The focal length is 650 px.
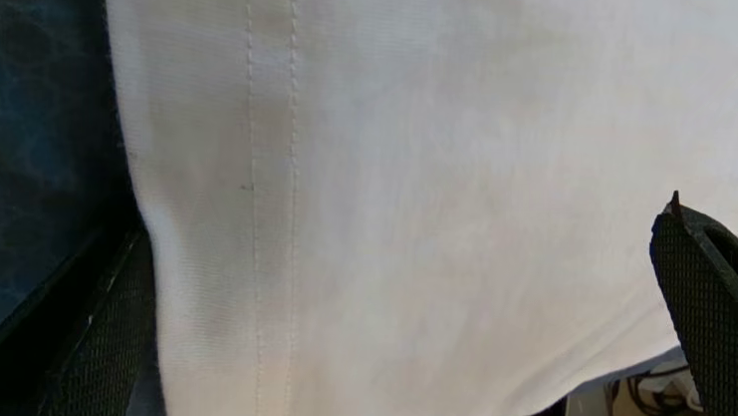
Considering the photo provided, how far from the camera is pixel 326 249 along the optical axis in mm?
114

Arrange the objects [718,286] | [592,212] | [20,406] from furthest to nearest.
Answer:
[592,212], [718,286], [20,406]

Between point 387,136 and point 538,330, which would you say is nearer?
point 387,136

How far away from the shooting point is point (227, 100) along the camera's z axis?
9.6 centimetres

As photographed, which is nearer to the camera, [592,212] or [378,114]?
[378,114]

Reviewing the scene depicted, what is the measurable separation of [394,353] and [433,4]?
0.236ft

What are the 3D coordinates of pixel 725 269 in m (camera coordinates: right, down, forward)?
(0.054, 0.009, 0.098)

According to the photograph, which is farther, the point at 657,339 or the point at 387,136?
the point at 657,339

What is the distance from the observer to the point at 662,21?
141mm

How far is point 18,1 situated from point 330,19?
0.042 metres

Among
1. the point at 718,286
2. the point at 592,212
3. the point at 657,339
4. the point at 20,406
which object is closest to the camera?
the point at 20,406

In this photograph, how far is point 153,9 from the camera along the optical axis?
0.285 feet

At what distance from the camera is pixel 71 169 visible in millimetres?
97

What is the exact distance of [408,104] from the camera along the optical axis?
112 mm

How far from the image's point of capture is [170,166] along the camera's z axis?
0.097 meters

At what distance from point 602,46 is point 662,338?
0.425 ft

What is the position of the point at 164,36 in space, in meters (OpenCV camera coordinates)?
(-0.028, -0.023, 0.089)

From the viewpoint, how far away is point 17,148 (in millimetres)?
91

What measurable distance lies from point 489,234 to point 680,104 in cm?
6.1

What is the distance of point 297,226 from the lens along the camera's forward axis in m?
0.111

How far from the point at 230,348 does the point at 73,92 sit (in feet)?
0.162

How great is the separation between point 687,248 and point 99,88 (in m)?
0.095

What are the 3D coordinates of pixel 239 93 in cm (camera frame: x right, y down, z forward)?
(-1.9, -1.7, 9.7)
